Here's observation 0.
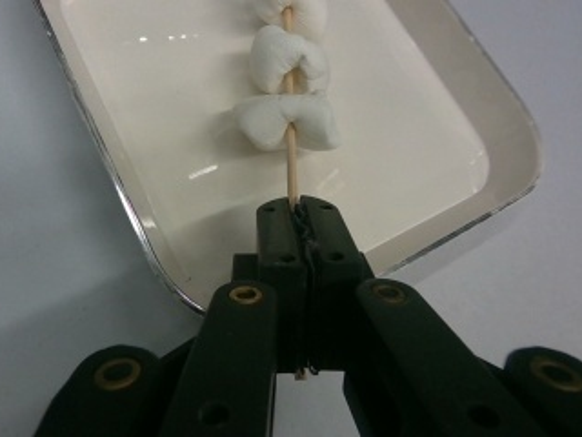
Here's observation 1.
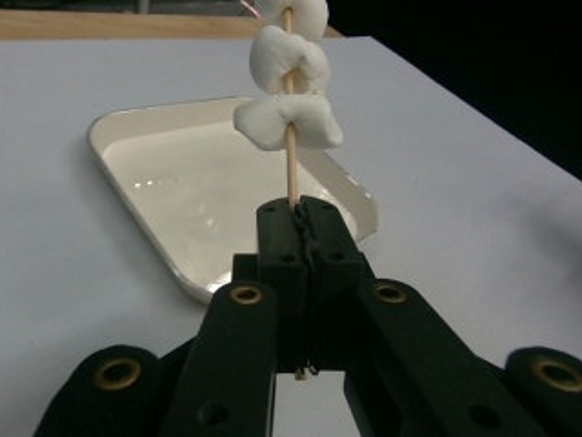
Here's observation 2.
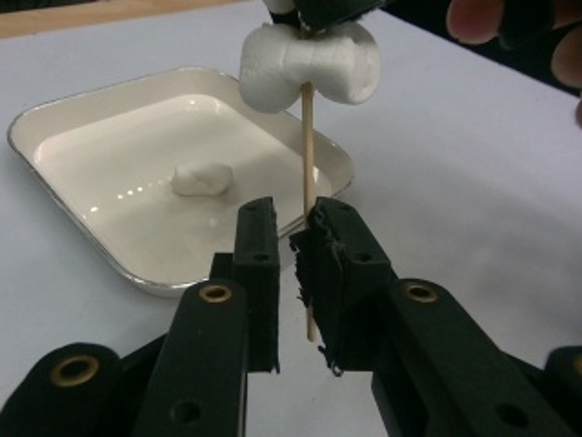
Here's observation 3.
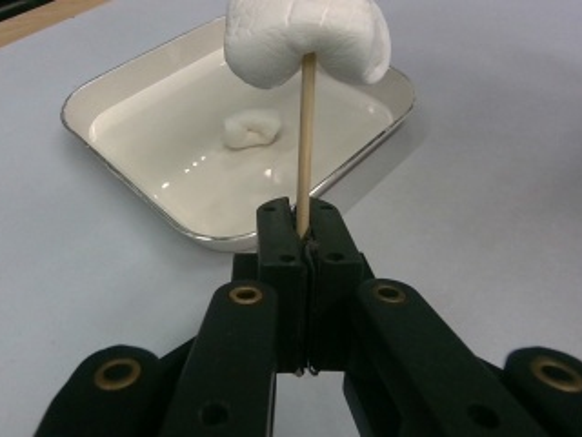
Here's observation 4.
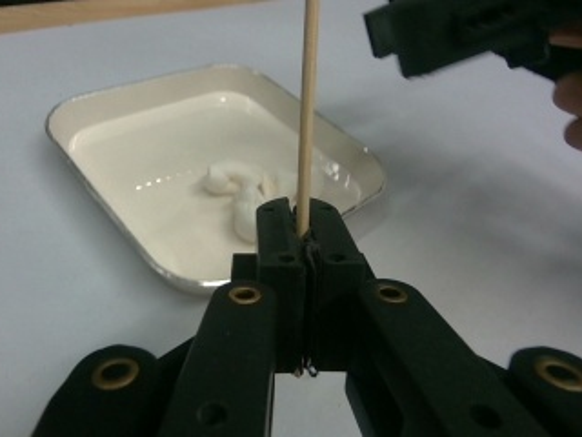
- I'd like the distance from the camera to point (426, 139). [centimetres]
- 30.9 cm
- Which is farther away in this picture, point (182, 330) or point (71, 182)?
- point (71, 182)
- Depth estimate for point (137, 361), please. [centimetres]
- 5.8 cm
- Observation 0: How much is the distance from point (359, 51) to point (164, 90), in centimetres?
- 8.3 cm
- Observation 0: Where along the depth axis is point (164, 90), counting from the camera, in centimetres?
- 12.9 cm
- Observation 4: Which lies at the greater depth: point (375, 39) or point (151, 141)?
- point (151, 141)
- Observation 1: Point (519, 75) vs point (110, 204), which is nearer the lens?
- point (110, 204)
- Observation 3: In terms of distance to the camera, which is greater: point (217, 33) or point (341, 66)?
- point (217, 33)
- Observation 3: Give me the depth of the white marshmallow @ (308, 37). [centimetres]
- 9.2 cm
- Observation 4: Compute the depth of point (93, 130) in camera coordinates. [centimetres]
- 22.5 cm
